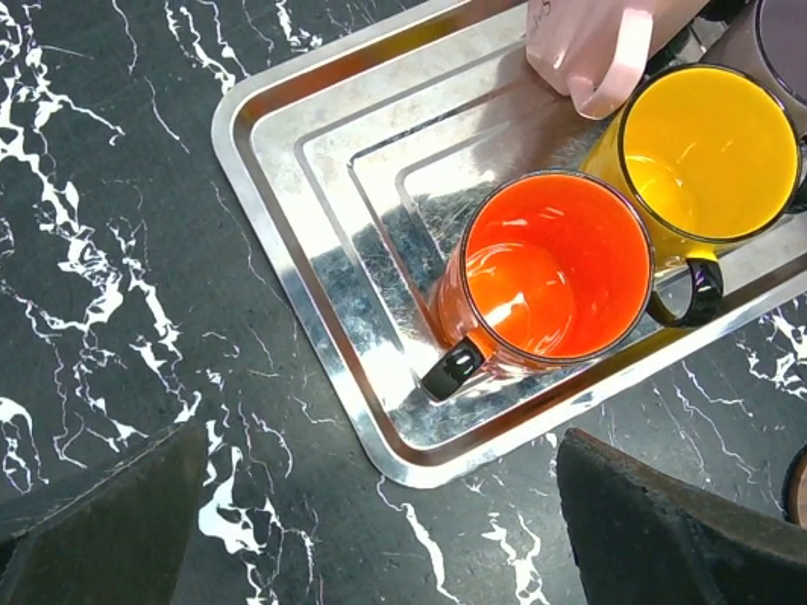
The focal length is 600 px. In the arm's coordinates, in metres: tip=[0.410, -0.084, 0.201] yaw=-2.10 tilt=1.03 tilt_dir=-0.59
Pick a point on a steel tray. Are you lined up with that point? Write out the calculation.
Steel tray: at (363, 147)
Where the gripper would land if lowered straight down: (353, 452)
Gap right in the image: about 0.004 m
Gap up in the image: about 0.178 m
Image right, in the arm's axes = (cos(yaw), sin(yaw)) = (cos(-2.10), sin(-2.10)) = (-0.505, -0.863)
Image up, in the arm's axes = (-sin(yaw), cos(yaw)) = (0.863, -0.505)
Move = gap right * image right + gap up * image up = 0.004 * (-0.505, -0.863) + 0.178 * (0.863, -0.505) = (0.152, -0.093) m
New position = tip + move = (0.410, -0.084) + (0.152, -0.093) = (0.562, -0.177) m
Distance to move = sqrt(0.152^2 + (-0.093)^2) = 0.178 m
Lined up (within 0.02 m)? 0.178 >= 0.02, so no
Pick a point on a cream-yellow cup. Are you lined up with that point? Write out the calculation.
Cream-yellow cup: at (704, 150)
Where the gripper would land if lowered straight down: (353, 452)
Gap right in the image: about 0.184 m
Gap up in the image: about 0.160 m
Image right, in the arm's axes = (cos(yaw), sin(yaw)) = (cos(-2.10), sin(-2.10)) = (-0.505, -0.863)
Image up, in the arm's axes = (-sin(yaw), cos(yaw)) = (0.863, -0.505)
Move = gap right * image right + gap up * image up = 0.184 * (-0.505, -0.863) + 0.160 * (0.863, -0.505) = (0.045, -0.240) m
New position = tip + move = (0.410, -0.084) + (0.045, -0.240) = (0.455, -0.324) m
Distance to move = sqrt(0.045^2 + (-0.240)^2) = 0.244 m
Lined up (within 0.02 m)? 0.244 >= 0.02, so no
